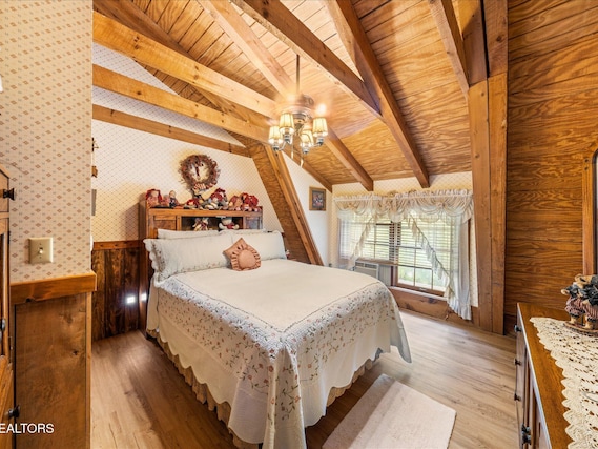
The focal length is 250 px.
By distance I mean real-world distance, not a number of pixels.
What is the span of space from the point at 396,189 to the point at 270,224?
2.11 meters

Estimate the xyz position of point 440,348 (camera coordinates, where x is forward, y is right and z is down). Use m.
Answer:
(2.64, 1.51, 1.32)

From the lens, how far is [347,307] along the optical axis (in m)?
1.84

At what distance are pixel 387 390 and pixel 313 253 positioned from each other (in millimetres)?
2538

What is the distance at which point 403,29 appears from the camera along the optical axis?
1.76m

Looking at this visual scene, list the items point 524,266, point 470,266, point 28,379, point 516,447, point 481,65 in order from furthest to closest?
1. point 470,266
2. point 524,266
3. point 481,65
4. point 516,447
5. point 28,379

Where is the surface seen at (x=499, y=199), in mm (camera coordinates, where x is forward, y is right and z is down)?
(2319, 1865, -235)

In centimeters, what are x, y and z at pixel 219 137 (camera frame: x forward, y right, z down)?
(355, -117, -127)

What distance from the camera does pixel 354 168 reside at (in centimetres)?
350

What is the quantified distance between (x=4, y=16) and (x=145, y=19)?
177 cm

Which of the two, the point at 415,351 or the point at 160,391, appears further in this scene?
the point at 415,351

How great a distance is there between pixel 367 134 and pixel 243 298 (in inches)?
91.3

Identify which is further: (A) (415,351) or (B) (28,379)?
(A) (415,351)

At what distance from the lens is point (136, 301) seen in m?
2.86

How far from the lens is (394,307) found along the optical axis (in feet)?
7.62

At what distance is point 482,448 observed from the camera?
1514 mm

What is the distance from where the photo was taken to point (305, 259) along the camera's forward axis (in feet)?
14.9

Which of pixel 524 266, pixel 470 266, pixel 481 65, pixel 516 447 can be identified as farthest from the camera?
pixel 470 266

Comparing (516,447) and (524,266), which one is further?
(524,266)

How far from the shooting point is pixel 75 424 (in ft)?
3.52

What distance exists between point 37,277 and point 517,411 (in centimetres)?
281

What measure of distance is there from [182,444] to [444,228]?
339cm

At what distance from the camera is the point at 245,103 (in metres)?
2.37
